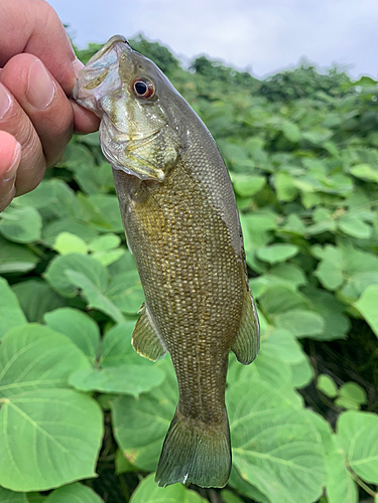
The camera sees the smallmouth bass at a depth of 21.7 centimetres.
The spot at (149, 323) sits 23.6 centimetres from the camera.
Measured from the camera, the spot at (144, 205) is 21.8 centimetres away.
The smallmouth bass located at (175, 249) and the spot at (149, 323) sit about 4.2 centimetres from each other.
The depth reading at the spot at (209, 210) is 21.3 centimetres.
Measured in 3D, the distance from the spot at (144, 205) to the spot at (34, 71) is 7.4 centimetres.
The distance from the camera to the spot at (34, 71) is 21.5 centimetres.
